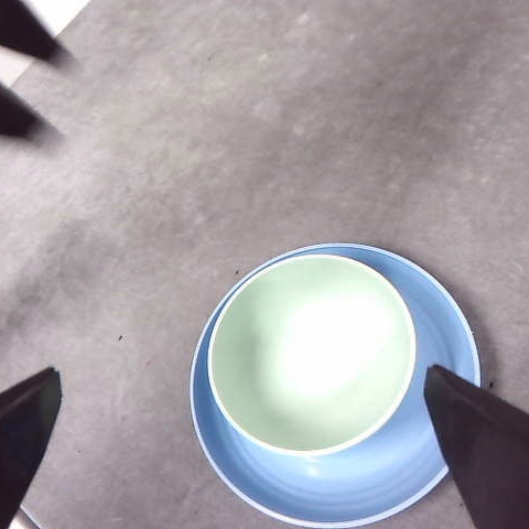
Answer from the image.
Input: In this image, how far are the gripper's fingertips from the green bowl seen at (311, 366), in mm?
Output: around 255 mm
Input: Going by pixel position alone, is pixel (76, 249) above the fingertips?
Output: yes
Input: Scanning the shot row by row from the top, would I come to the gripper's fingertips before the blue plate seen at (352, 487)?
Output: yes
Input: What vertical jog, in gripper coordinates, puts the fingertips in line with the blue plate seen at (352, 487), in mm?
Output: 176 mm down
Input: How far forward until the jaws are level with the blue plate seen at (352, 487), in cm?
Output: around 14.0 cm
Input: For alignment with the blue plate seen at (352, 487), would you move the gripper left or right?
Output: right
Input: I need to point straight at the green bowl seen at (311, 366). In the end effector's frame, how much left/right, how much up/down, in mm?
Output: 51 mm right, 133 mm down
